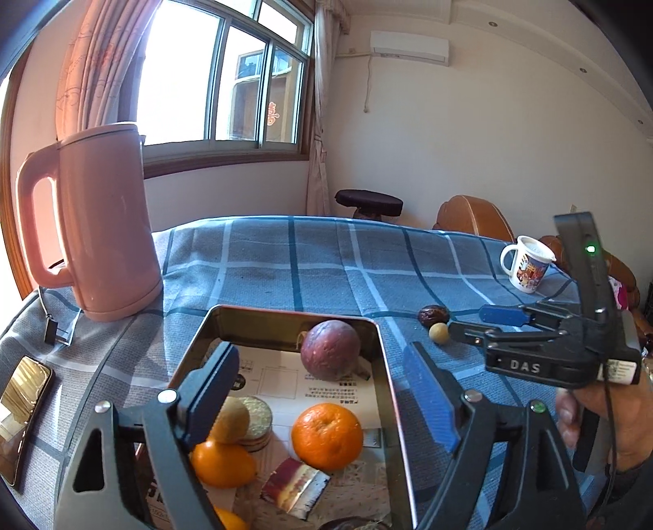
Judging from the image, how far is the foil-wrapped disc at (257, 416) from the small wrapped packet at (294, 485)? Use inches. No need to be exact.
2 in
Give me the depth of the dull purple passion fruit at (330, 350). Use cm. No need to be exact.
18 cm
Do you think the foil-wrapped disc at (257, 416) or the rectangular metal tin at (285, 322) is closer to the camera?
the foil-wrapped disc
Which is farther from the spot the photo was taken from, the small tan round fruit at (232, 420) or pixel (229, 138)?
pixel (229, 138)
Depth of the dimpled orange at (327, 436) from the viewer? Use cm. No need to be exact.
13 cm
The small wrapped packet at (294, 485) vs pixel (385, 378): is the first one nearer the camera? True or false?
true
